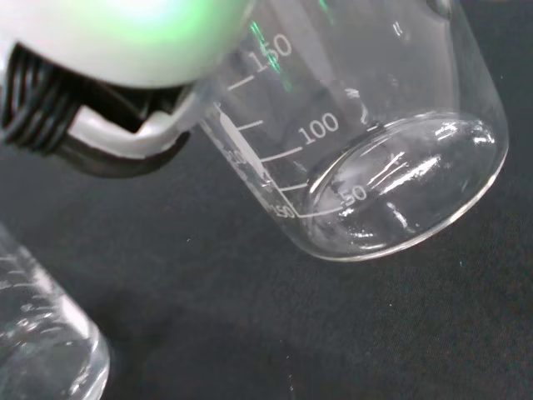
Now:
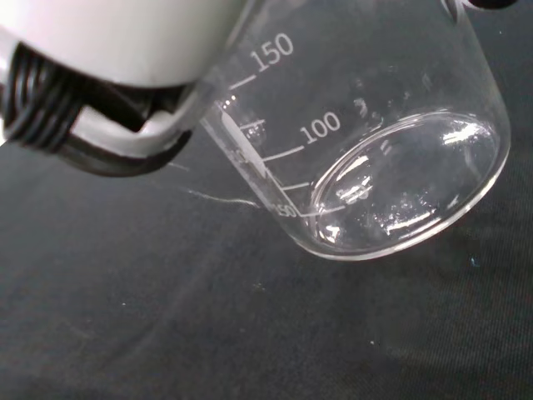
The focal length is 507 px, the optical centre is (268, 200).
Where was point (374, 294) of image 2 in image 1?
[395, 269]
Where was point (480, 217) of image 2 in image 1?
[474, 228]
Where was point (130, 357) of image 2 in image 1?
[203, 281]
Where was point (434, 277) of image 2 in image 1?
[438, 265]
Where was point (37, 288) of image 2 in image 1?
[97, 208]
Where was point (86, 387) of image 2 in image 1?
[168, 298]
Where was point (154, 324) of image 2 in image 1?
[219, 260]
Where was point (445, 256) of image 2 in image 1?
[447, 251]
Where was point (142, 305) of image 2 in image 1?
[206, 242]
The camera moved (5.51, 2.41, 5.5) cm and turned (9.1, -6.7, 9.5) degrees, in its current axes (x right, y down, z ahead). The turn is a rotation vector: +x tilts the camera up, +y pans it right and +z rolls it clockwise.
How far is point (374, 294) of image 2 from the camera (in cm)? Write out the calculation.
Match in image 1: (395, 269)
Lens distortion: small
Without the rotation = (395, 269) rotated by (-9.1, 6.7, -9.5) degrees = (483, 329)
Parallax in x = 483 - 374 = 109 px
Pixels from centre = 483 - 268 = 215 px
Depth = (focal length * move right - pixels from centre * move ahead) / parallax = (507 * 5.51 - 215 * 5.5) / 109 = (2793.57 - 1182.5) / 109 = 1611.07 / 109 = 14.8 cm
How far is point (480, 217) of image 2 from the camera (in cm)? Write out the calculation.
Match in image 1: (474, 228)
Lens distortion: small
Without the rotation = (474, 228) rotated by (-9.1, 6.7, -9.5) degrees = (560, 271)
Parallax in x = 560 - 480 = 80 px
Pixels from centre = 560 - 268 = 292 px
Depth = (focal length * move right - pixels from centre * move ahead) / parallax = (507 * 5.51 - 292 * 5.5) / 80 = (2793.57 - 1606) / 80 = 1187.57 / 80 = 14.8 cm
